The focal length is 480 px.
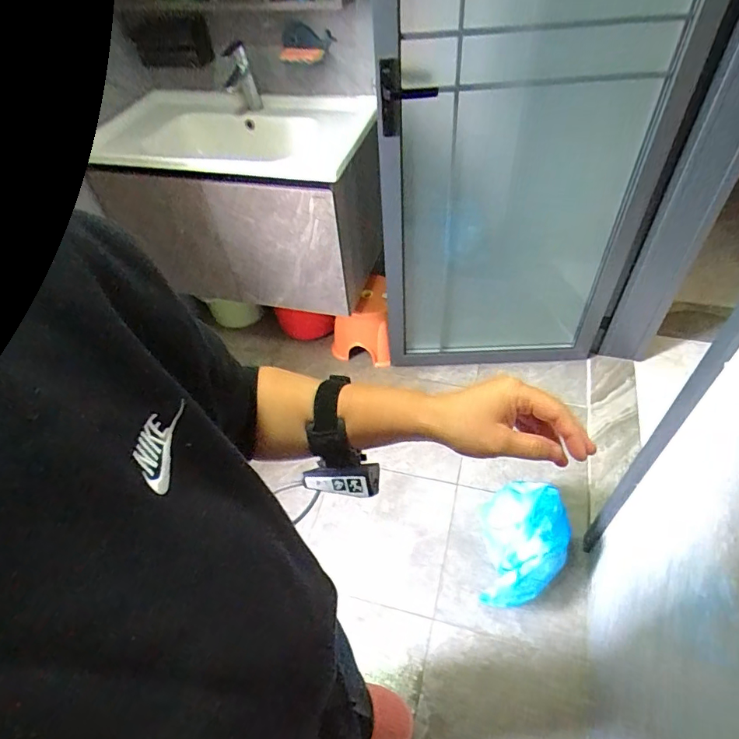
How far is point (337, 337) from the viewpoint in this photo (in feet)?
6.16

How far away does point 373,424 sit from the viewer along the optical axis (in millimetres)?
427

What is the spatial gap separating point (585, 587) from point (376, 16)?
1.43 meters

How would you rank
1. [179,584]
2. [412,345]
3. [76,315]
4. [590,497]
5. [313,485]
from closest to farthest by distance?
[76,315]
[179,584]
[313,485]
[590,497]
[412,345]

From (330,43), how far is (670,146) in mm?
1011

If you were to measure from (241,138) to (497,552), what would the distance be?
1.46 meters

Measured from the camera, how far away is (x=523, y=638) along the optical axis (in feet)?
4.01

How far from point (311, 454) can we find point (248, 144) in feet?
4.53

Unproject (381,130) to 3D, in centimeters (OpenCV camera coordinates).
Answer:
(2.8, -56.2, 113.7)

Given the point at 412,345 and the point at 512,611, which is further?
the point at 412,345

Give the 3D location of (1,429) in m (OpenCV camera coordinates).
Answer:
(-0.164, 0.027, 0.215)

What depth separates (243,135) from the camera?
1523mm

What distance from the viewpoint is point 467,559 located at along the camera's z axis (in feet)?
4.41

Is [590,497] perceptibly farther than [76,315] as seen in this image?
Yes

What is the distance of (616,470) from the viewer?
4.800 ft

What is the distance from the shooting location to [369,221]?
1.47 meters

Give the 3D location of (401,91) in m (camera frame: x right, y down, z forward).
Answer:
(0.070, -0.615, 1.069)

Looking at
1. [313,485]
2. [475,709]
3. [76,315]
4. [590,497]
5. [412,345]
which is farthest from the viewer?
[412,345]

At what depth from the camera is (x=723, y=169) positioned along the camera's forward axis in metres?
1.35

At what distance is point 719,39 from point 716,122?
0.20 m

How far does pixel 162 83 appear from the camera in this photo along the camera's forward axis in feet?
4.82

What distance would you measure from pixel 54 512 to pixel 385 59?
111.7 centimetres

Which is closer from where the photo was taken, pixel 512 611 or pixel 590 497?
pixel 512 611
